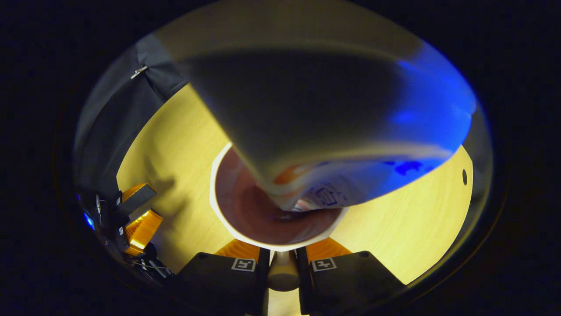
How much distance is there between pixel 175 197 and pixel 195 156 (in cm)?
9.9

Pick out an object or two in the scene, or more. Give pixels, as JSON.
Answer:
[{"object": "toothpaste", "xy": [333, 131]}]

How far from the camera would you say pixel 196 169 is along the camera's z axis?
22.2 centimetres

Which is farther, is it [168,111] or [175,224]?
[168,111]

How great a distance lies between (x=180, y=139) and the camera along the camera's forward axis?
26.0 centimetres

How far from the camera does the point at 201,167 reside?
22.2 centimetres

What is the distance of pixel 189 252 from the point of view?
0.165m

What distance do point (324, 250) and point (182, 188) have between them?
0.827 feet

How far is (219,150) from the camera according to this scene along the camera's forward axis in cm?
23.0

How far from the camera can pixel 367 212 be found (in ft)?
0.513

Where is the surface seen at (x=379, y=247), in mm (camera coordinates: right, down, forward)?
(145, 141, 130)

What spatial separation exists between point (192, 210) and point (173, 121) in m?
0.282

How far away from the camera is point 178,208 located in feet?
0.653

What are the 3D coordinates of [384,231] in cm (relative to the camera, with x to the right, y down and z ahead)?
(15.1, 11.3, 13.9)

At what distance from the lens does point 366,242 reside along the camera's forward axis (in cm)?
13.9

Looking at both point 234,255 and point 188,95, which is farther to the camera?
point 188,95

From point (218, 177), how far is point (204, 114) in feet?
0.911

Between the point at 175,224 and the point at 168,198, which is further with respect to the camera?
the point at 168,198
